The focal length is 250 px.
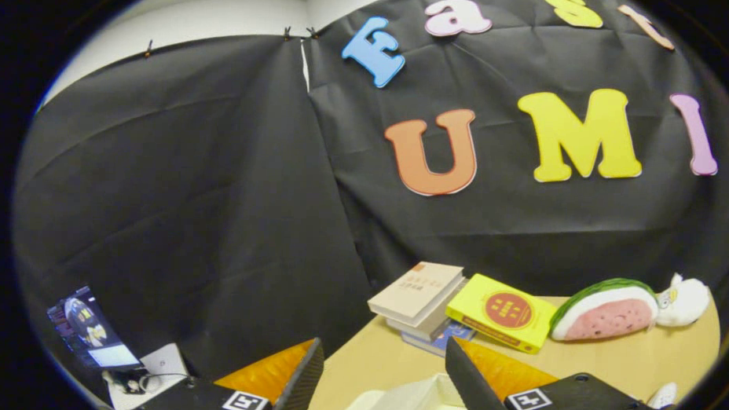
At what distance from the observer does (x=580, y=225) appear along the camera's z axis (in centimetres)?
55.8

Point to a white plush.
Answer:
(684, 299)

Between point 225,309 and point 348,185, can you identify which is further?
point 348,185

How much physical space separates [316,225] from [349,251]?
0.21 metres

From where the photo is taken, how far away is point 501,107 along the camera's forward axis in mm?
661

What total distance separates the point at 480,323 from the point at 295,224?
756 millimetres

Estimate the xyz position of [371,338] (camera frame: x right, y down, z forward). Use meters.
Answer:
(0.013, 0.438, 0.636)

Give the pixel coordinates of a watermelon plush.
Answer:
[606,309]

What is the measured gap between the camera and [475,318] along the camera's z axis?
0.47m

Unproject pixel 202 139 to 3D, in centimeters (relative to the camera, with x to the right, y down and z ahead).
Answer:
(-58.7, -28.6, 74.4)

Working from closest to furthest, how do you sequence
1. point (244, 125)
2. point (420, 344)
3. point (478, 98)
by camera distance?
point (420, 344) < point (478, 98) < point (244, 125)

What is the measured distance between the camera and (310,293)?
0.96 meters

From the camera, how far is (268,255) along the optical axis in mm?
883

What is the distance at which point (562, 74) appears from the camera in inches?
18.82

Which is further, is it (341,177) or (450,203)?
(341,177)

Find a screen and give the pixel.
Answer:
(87, 327)

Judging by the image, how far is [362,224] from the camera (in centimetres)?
108.9

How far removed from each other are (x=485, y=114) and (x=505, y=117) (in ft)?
0.22

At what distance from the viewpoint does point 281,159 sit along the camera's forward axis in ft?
3.09

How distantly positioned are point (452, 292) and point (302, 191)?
2.280ft

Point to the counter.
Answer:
[633,366]
